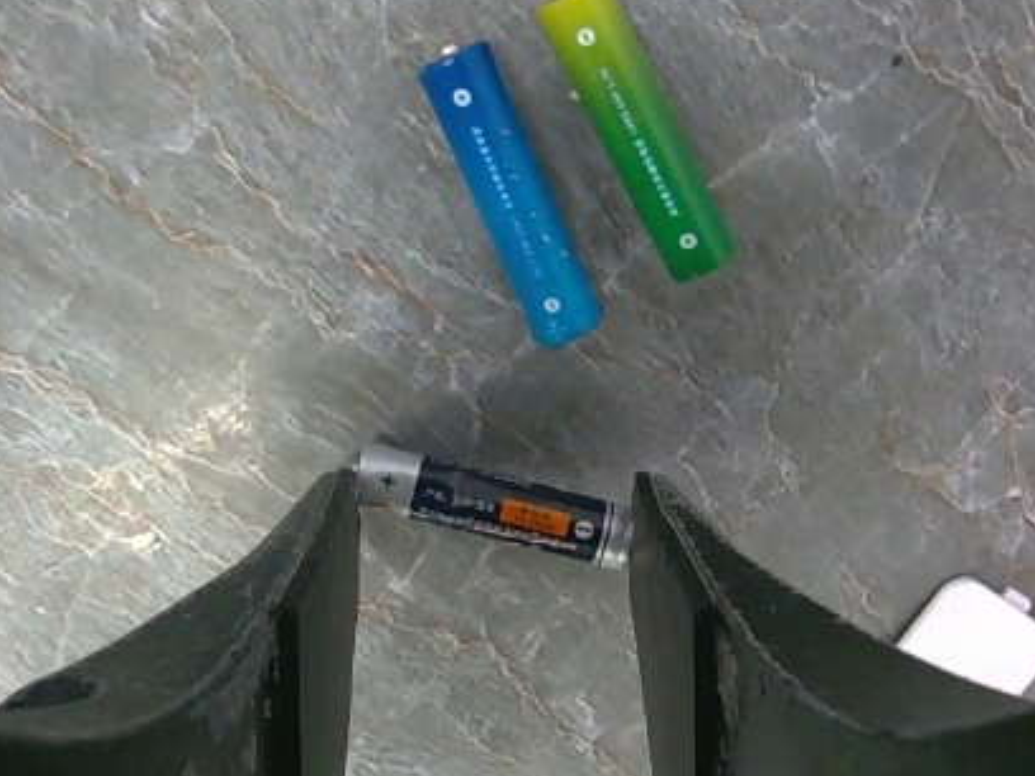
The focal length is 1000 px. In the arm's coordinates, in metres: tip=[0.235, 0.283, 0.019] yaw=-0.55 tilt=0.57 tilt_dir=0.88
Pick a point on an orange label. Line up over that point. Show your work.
Orange label: pixel (523, 516)
Going straight down, the gripper lands at: (495, 492)
Offset right in the picture ≈ 0.005 m
Offset up in the picture ≈ -0.004 m
Picture right, in the arm's axes = (cos(yaw), sin(yaw)) = (cos(-0.55), sin(-0.55)) = (0.853, -0.523)
Picture up, in the arm's axes = (-sin(yaw), cos(yaw)) = (0.523, 0.853)
Move = offset right × picture right + offset up × picture up = 0.005 × (0.853, -0.523) + (-0.004) × (0.523, 0.853) = (0.002, -0.006) m
Goal = tip + move = (0.235, 0.283) + (0.002, -0.006) = (0.237, 0.277) m
Length of the move = √(0.002² + (-0.006)²) = 0.006 m
Lined up to begin with (within 0.02 m)? 0.006 < 0.02, so yes
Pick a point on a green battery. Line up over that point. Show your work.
Green battery: pixel (592, 34)
Going straight down, the gripper lands at: (495, 492)
Offset right in the picture ≈ 0.013 m
Offset up in the picture ≈ 0.065 m
Picture right, in the arm's axes = (cos(yaw), sin(yaw)) = (cos(-0.55), sin(-0.55)) = (0.853, -0.523)
Picture up, in the arm's axes = (-sin(yaw), cos(yaw)) = (0.523, 0.853)
Move = offset right × picture right + offset up × picture up = 0.013 × (0.853, -0.523) + 0.065 × (0.523, 0.853) = (0.045, 0.049) m
Goal = tip + move = (0.235, 0.283) + (0.045, 0.049) = (0.280, 0.332) m
Length of the move = √(0.045² + 0.049²) = 0.067 m
Lined up to begin with (within 0.02 m)? 0.067 ≥ 0.02, so no
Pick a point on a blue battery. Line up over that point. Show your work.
Blue battery: pixel (468, 92)
Going straight down, the gripper lands at: (495, 492)
Offset right in the picture ≈ -0.003 m
Offset up in the picture ≈ 0.058 m
Picture right, in the arm's axes = (cos(yaw), sin(yaw)) = (cos(-0.55), sin(-0.55)) = (0.853, -0.523)
Picture up, in the arm's axes = (-sin(yaw), cos(yaw)) = (0.523, 0.853)
Move = offset right × picture right + offset up × picture up = -0.003 × (0.853, -0.523) + 0.058 × (0.523, 0.853) = (0.028, 0.051) m
Goal = tip + move = (0.235, 0.283) + (0.028, 0.051) = (0.263, 0.334) m
Length of the move = √(0.028² + 0.051²) = 0.058 m
Lined up to begin with (within 0.02 m)? 0.058 ≥ 0.02, so no
